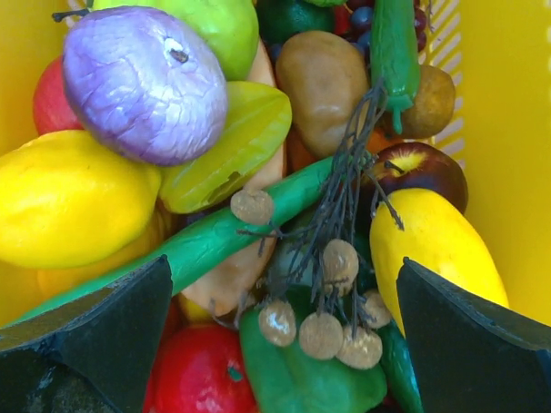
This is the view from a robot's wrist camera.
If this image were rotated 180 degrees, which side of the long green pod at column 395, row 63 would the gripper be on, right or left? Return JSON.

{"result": "right"}

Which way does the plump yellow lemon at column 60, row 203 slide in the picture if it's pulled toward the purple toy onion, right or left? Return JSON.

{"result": "right"}

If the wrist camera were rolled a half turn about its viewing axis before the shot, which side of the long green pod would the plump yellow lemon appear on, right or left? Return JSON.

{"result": "right"}

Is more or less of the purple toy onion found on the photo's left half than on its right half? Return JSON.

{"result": "more"}

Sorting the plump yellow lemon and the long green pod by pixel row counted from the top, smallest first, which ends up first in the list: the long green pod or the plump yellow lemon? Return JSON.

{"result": "the long green pod"}

